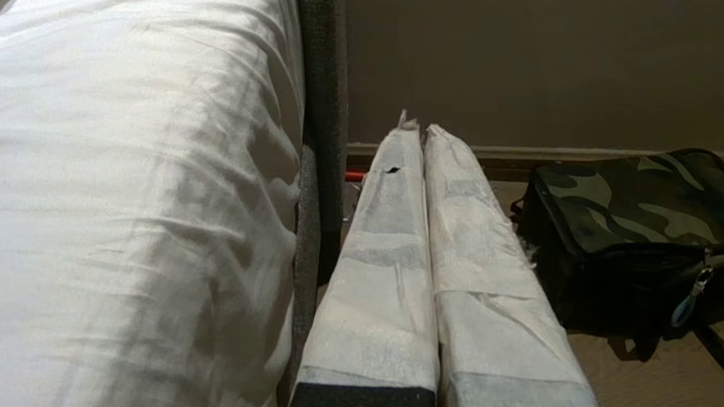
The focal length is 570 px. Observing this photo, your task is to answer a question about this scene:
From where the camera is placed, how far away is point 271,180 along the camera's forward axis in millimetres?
450

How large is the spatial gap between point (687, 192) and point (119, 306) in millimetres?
837

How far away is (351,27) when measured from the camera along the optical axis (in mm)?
894

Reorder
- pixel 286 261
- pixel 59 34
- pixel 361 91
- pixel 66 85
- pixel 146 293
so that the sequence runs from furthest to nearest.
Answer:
1. pixel 361 91
2. pixel 286 261
3. pixel 59 34
4. pixel 66 85
5. pixel 146 293

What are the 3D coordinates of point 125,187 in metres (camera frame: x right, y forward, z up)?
(-0.114, 0.274, 0.008)

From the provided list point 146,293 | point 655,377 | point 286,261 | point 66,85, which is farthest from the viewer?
point 655,377

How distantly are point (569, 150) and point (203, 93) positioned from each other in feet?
2.823

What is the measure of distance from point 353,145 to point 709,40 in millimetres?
620

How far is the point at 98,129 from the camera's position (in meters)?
0.297

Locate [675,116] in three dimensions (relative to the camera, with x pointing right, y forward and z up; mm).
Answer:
(559, 992, 155)

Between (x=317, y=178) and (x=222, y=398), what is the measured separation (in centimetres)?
44.5

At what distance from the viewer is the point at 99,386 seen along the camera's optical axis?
212mm

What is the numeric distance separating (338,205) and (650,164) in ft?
1.602

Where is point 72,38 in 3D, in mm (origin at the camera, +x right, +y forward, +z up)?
(-184, 355, 105)

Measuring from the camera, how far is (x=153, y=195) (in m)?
0.277

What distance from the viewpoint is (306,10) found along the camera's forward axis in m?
0.582

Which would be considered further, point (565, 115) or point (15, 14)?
point (565, 115)

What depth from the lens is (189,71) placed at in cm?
35.0

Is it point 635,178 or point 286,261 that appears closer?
point 286,261

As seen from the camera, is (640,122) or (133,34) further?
(640,122)

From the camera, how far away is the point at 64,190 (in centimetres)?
26.5

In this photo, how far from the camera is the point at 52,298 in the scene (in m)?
0.226

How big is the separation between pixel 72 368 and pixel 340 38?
1.641 ft
